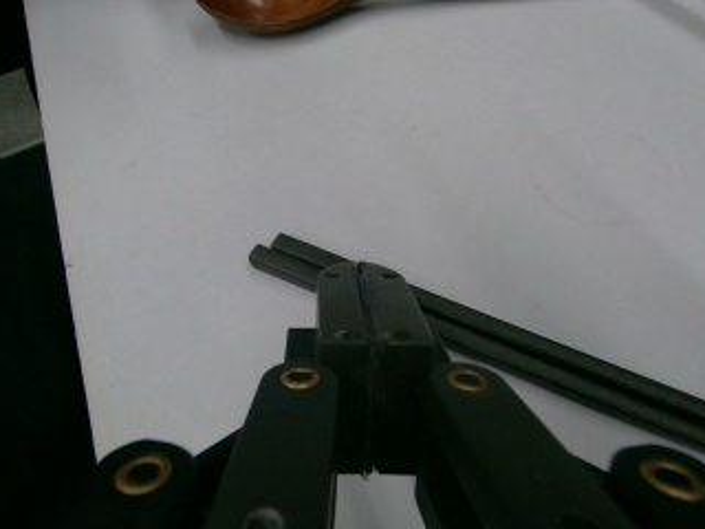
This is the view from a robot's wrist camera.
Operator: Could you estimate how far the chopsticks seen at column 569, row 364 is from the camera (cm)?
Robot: 12.4 centimeters
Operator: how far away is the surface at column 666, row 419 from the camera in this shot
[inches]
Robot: 4.5 inches
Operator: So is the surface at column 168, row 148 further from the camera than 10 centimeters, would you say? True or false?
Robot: true
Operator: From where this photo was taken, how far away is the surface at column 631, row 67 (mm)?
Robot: 177 millimeters
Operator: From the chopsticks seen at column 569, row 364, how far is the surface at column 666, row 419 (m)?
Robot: 0.022 meters
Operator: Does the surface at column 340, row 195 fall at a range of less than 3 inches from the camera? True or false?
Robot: false
